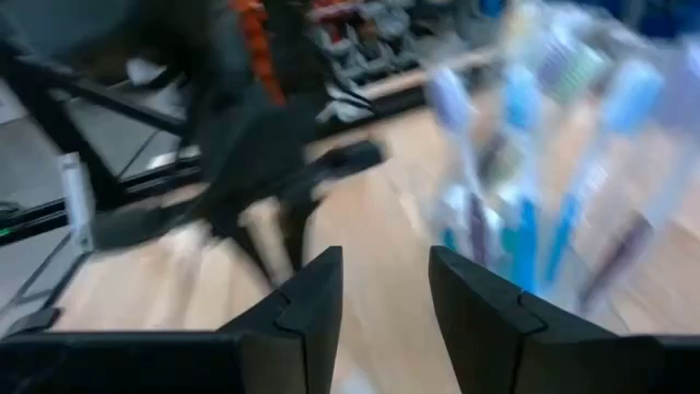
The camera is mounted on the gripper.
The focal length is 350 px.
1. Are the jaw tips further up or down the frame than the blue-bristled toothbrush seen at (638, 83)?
The jaw tips are further down in the frame.
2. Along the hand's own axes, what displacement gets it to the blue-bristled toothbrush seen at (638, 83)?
Head 116 mm right, 49 mm up and 67 mm forward.
